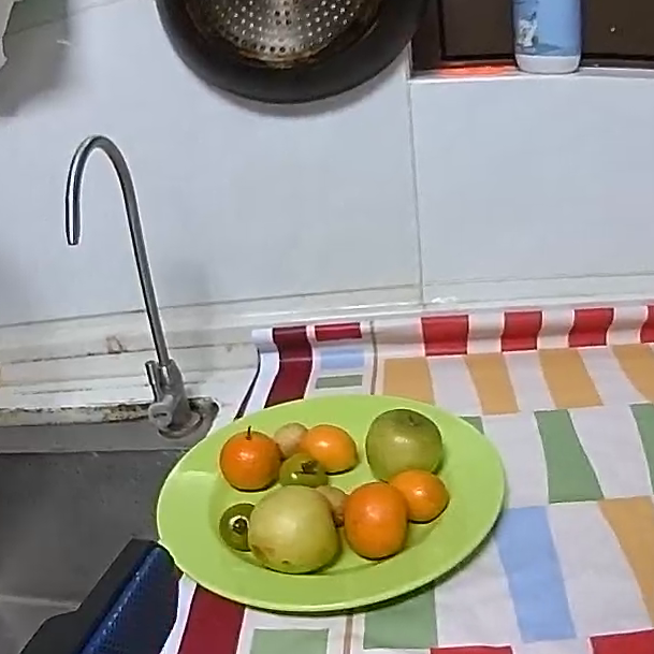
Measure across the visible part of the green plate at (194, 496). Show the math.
Actual size: about 21.6 cm
Edge pixels: (157, 525), (505, 482)
Size in pixels = sqrt((505 - 157)^2 + (525 - 482)^2) = 351 px
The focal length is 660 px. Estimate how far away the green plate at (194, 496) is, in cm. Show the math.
Distance = focal length * actual size / size in pixels = 660 * 21.6 / 351 = 40.6 cm
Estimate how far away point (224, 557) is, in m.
0.352
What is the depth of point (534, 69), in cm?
53.2
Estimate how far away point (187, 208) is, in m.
0.562
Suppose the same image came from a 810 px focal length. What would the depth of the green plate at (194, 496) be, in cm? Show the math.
Distance = focal length * actual size / size in pixels = 810 * 21.6 / 351 = 49.8 cm
